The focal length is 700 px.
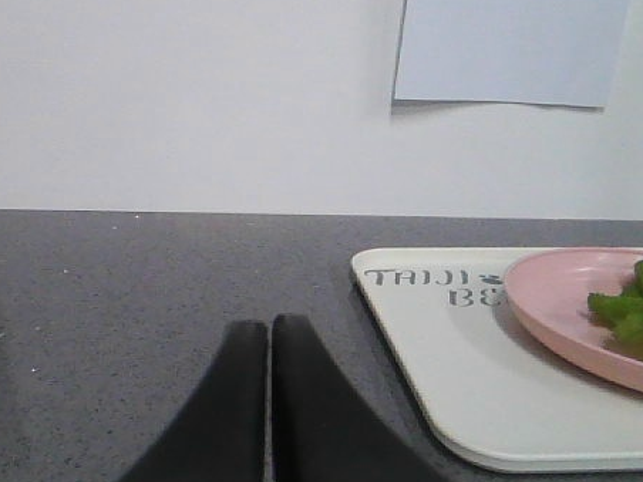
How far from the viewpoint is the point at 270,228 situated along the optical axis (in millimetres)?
650

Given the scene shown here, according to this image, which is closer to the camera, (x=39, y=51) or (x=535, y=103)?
(x=39, y=51)

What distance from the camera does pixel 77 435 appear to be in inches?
13.09

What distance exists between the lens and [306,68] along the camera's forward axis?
0.656 m

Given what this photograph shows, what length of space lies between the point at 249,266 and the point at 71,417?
229 mm

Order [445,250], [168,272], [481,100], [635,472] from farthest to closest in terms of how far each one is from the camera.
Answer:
[481,100], [445,250], [168,272], [635,472]

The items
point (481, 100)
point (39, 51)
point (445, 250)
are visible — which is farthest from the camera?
point (481, 100)

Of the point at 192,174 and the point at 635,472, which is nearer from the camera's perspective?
the point at 635,472

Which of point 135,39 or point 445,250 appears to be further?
point 135,39

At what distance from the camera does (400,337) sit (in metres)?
0.449

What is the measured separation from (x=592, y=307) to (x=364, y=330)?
14.8 centimetres

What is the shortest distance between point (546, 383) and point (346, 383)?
1.119 ft

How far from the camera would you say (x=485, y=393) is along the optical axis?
395 mm

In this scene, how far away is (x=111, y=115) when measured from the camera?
0.651m

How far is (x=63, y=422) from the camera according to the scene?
340 mm

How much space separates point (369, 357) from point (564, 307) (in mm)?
151

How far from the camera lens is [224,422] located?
8.4cm

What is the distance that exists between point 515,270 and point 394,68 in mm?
252

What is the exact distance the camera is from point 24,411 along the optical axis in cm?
34.7

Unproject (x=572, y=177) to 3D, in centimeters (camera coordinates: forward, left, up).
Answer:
(72.0, -24.7, 6.5)

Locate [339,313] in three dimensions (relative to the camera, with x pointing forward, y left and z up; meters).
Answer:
(0.484, -0.011, -0.049)

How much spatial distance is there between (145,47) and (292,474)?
0.610m

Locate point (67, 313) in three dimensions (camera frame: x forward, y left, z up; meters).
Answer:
(0.454, 0.166, -0.048)
